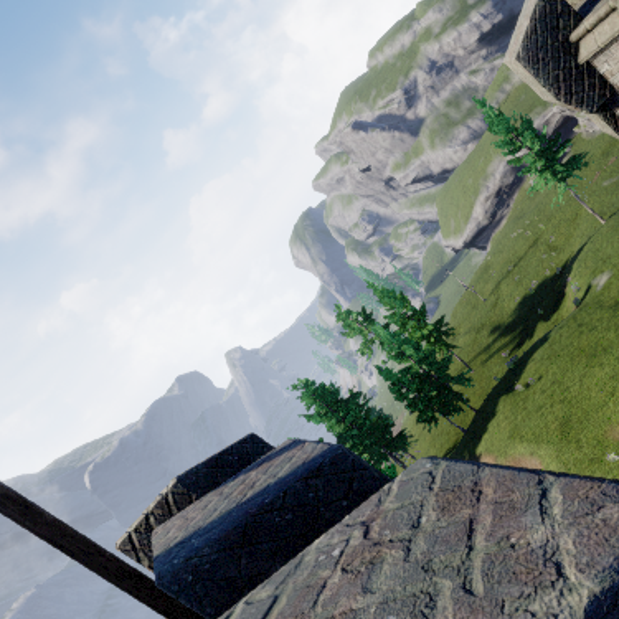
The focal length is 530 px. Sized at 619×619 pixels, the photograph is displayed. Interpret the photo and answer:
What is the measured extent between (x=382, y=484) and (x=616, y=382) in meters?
29.1

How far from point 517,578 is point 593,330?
1409 inches

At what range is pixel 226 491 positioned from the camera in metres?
4.19

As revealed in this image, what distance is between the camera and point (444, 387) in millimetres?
40684

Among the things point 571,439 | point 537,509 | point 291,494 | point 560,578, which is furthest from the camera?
point 571,439

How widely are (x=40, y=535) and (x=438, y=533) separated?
432cm

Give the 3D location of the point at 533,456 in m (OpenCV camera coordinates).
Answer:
(13.59, 8.79, 30.86)

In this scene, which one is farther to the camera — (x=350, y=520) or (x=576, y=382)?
(x=576, y=382)

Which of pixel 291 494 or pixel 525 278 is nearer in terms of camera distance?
pixel 291 494

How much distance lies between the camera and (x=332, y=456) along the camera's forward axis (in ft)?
11.6

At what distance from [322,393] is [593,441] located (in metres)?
19.5

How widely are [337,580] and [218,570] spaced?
1.65 meters

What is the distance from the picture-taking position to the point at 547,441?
30064mm

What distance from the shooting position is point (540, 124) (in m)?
66.6

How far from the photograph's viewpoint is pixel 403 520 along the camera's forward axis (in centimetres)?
193

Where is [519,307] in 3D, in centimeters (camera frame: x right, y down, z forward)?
(2058, -19, 4963)

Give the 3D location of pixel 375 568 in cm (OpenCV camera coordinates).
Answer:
(22, 84, 173)

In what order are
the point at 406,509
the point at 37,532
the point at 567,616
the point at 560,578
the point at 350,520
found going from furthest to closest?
the point at 37,532, the point at 350,520, the point at 406,509, the point at 560,578, the point at 567,616

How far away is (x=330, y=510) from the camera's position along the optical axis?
3.45 m

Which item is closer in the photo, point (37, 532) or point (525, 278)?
point (37, 532)

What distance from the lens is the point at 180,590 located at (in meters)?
3.14

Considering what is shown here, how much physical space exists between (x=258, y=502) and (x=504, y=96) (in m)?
84.9

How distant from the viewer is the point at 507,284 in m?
55.1
